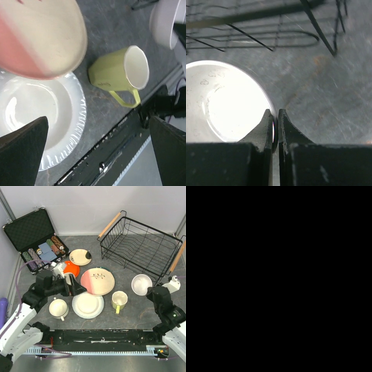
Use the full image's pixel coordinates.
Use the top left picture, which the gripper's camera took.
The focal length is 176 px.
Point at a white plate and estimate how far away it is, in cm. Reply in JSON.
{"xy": [27, 109], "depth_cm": 28.5}
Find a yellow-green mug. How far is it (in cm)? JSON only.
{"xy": [120, 71], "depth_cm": 31.0}
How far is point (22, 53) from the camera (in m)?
0.250
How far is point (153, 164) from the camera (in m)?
0.570
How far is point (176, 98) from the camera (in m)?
0.509
